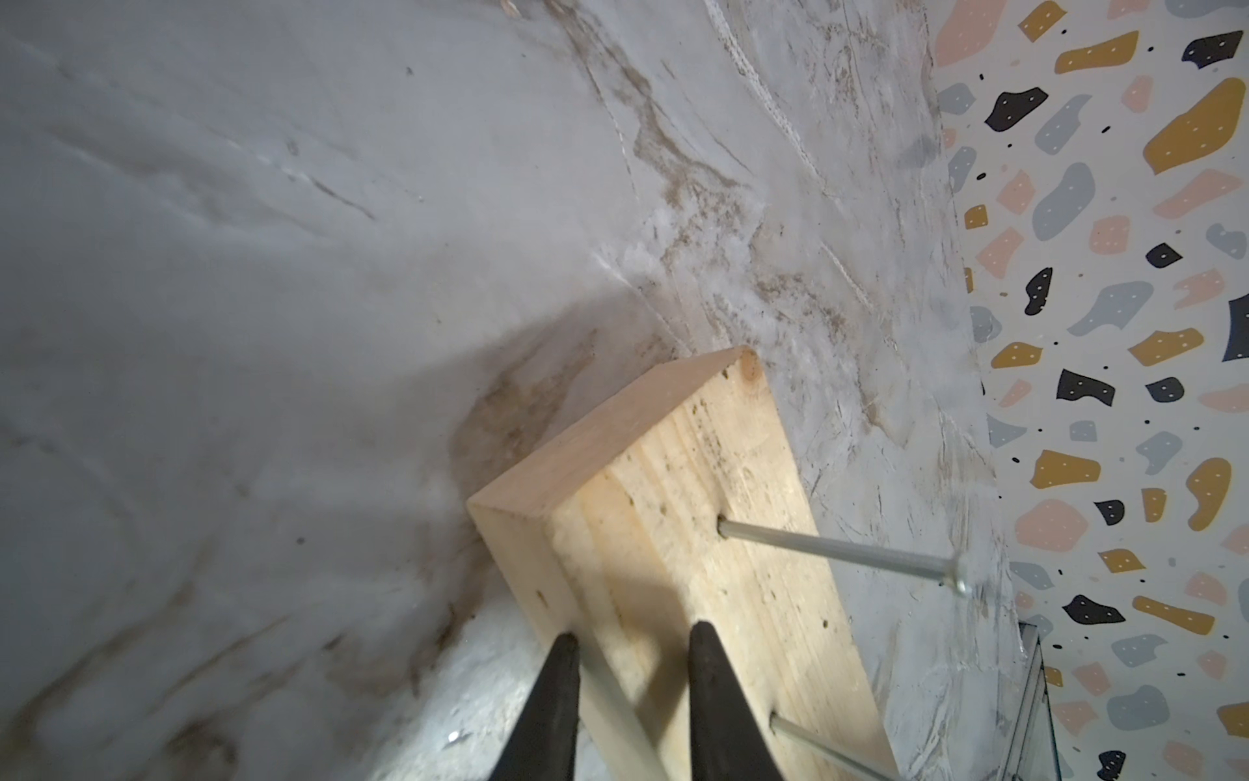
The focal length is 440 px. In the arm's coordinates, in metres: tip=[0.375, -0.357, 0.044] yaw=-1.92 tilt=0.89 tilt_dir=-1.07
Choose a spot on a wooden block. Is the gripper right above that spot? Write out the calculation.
Wooden block: at (596, 519)
Spot straight below the gripper: (617, 655)
Gap right in the picture ≈ -0.013 m
Gap up in the picture ≈ 0.028 m
Picture right, in the arm's axes = (cos(yaw), sin(yaw)) = (cos(-1.92), sin(-1.92)) = (-0.342, -0.940)
Picture up, in the arm's axes = (-sin(yaw), cos(yaw)) = (0.940, -0.342)
Move = gap right × picture right + gap up × picture up = -0.013 × (-0.342, -0.940) + 0.028 × (0.940, -0.342) = (0.031, 0.003) m
Goal = tip + move = (0.375, -0.357) + (0.031, 0.003) = (0.406, -0.354) m
Length of the move = √(0.031² + 0.003²) = 0.031 m
Lined up (within 0.02 m)? 0.031 ≥ 0.02, so no
